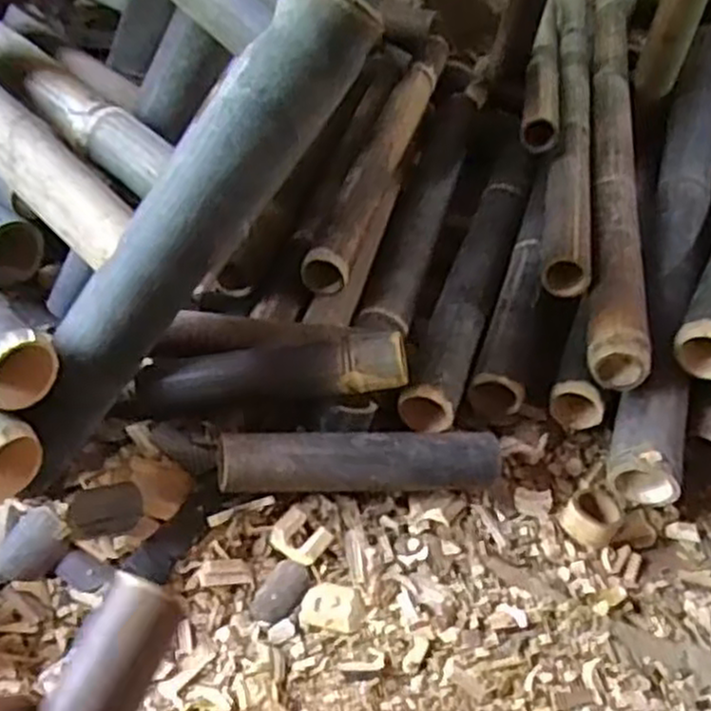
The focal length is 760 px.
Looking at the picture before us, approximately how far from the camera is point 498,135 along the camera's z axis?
119.2 centimetres

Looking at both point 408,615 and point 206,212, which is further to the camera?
point 408,615

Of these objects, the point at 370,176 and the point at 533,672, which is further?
the point at 370,176

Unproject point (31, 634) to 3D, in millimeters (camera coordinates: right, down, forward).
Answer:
(-260, 224, 608)

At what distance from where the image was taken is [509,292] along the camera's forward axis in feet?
2.958

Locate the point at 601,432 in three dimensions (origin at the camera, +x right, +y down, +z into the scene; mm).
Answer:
(276, 87, 849)

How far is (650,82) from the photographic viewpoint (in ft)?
3.906

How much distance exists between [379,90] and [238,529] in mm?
747

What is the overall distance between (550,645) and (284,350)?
0.365 m

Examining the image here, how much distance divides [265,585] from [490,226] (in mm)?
567

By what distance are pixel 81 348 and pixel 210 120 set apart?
211 millimetres

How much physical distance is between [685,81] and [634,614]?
2.940ft

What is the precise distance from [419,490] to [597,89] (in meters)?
0.763

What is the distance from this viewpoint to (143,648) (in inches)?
18.89

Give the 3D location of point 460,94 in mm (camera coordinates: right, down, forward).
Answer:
(176, -437, 1265)

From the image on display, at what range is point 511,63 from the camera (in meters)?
1.259

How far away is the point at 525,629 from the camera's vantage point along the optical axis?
669 mm

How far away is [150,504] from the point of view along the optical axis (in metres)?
0.669

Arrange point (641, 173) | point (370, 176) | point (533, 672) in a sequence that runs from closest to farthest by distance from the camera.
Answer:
point (533, 672)
point (370, 176)
point (641, 173)

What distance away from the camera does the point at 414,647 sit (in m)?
0.647

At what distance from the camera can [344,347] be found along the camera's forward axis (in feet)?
2.312

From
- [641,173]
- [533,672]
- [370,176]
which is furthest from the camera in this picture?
[641,173]

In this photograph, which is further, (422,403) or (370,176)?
(370,176)
